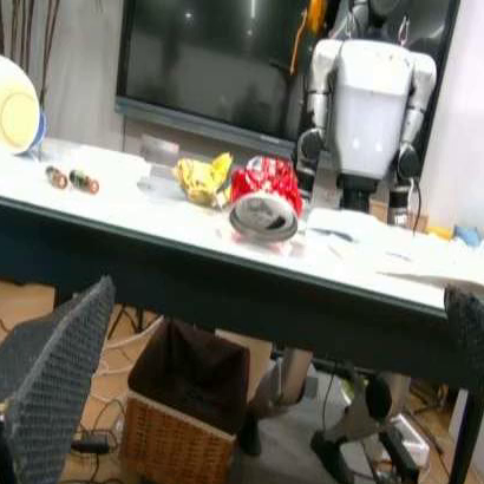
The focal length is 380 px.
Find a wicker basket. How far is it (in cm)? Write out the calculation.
Position in the image: (174, 449)
Edge pixels: (124, 428), (227, 474)
Size in the image = sqrt((227 - 124)^2 + (474 - 428)^2) = 113 px
Physical size ≈ 29.6 cm
Depth = focal length * physical size / size in the image = 380 * 29.6 / 113 = 99.5 cm
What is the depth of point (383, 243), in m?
0.461
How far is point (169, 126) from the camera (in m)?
2.504
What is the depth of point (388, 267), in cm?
32.6
